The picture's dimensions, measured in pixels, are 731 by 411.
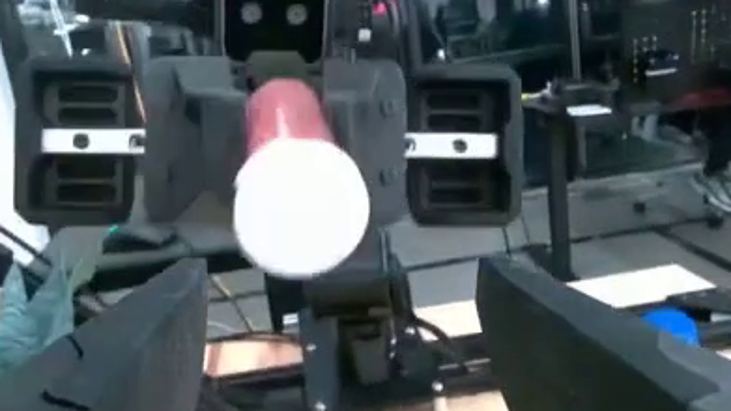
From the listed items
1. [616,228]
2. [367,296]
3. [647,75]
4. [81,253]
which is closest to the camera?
[367,296]

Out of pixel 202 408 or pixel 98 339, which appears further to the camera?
pixel 202 408

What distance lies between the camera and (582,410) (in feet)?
0.258

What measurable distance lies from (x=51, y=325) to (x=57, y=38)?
325.3 centimetres

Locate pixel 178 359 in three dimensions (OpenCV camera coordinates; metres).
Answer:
(-0.027, 0.022, 0.084)

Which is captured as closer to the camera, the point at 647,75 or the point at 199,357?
the point at 199,357

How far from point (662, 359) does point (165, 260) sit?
85.8 centimetres

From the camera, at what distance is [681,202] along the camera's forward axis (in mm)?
3142

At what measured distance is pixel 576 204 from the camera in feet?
10.916

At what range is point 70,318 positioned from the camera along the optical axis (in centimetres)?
41.5

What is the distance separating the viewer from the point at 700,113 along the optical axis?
2274mm

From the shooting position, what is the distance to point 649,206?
3.167m

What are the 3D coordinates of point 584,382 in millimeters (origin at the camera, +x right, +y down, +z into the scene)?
(26, 21, 78)

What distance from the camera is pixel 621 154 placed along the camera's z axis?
3455 mm

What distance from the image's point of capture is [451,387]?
0.571 meters

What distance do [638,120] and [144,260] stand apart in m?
1.863

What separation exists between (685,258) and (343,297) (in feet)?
7.905
